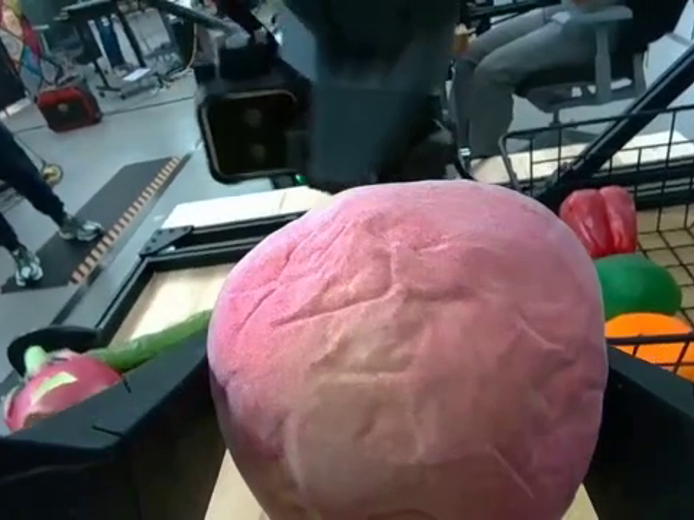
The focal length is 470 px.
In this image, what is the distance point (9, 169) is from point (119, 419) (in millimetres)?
2892

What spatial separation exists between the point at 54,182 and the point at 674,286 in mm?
4118

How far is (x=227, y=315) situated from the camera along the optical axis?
81mm

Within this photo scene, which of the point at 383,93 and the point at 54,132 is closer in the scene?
the point at 383,93

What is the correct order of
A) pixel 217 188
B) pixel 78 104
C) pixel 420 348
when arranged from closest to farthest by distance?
pixel 420 348 → pixel 217 188 → pixel 78 104

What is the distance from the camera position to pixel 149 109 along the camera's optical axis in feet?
15.270

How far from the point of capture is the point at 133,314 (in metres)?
0.566

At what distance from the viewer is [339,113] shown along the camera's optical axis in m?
0.188

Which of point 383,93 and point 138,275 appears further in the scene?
point 138,275

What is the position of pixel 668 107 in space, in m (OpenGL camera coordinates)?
(0.296, 0.140, -0.420)

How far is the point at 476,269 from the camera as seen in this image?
7.0cm

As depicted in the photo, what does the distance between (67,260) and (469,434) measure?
293.2cm

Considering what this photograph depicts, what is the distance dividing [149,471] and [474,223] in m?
0.061

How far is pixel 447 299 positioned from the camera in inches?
2.69

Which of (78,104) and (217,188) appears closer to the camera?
(217,188)

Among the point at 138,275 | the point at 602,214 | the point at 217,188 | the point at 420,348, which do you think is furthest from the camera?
the point at 217,188

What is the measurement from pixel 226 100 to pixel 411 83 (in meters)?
0.082

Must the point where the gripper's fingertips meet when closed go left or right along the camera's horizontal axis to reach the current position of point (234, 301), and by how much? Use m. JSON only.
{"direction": "left", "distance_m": 0.032}

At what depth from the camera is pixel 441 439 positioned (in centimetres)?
6.3

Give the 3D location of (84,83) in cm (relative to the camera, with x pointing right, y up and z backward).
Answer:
(-257.9, 174.4, -464.6)

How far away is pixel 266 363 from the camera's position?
0.071 m

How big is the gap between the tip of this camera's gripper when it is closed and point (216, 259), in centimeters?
53.2

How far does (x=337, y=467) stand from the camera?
0.065 m

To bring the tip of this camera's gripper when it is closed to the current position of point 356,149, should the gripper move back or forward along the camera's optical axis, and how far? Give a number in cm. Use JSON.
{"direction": "forward", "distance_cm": 8.5}

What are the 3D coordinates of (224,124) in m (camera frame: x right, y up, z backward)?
(-0.055, 0.061, -0.214)

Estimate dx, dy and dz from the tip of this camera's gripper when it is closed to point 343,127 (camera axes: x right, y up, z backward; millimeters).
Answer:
(-14, 74, -81)

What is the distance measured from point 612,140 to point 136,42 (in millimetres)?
5821
